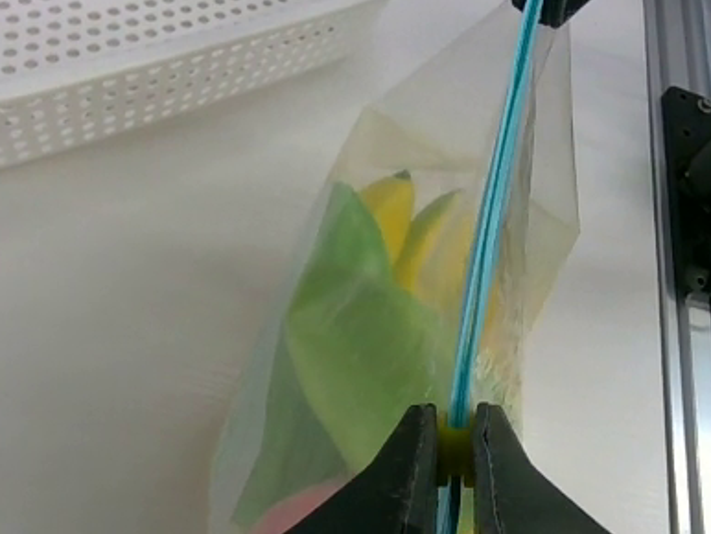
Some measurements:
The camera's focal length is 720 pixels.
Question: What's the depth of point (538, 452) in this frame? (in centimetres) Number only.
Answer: 40.7

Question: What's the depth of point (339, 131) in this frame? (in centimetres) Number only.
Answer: 47.9

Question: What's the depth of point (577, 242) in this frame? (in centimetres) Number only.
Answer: 49.1

